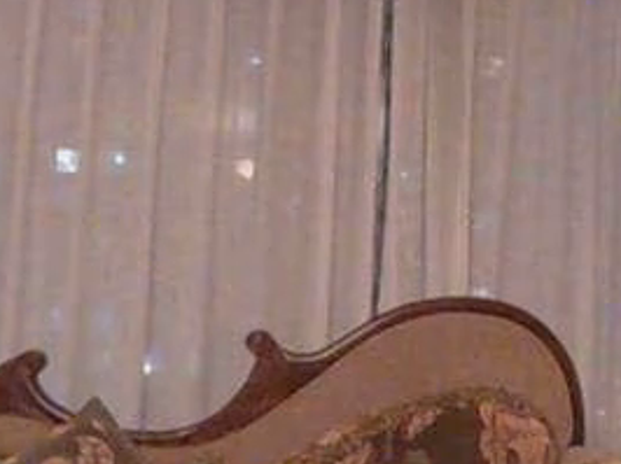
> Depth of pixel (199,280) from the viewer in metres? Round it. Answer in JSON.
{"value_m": 2.9}
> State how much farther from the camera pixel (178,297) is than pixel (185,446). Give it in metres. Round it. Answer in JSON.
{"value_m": 0.7}
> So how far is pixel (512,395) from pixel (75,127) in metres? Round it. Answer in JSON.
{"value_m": 1.7}
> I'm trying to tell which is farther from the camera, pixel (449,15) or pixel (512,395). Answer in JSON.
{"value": "pixel (449,15)"}
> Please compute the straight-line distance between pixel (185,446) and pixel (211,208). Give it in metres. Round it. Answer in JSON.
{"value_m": 0.9}
